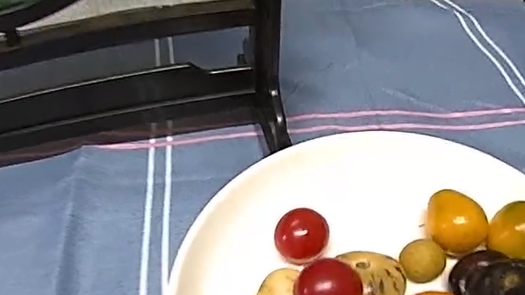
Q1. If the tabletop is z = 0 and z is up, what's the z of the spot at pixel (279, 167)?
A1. It's 0.8 inches up.

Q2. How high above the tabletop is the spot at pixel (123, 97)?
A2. It's 1.5 inches up.

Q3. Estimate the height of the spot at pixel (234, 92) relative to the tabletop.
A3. It's 1.0 inches up.

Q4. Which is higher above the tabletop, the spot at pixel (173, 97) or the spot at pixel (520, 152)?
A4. It's the spot at pixel (173, 97).

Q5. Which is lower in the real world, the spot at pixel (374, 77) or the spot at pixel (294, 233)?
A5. It's the spot at pixel (374, 77).

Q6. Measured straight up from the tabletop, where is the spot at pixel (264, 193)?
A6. Its height is 0.6 inches.

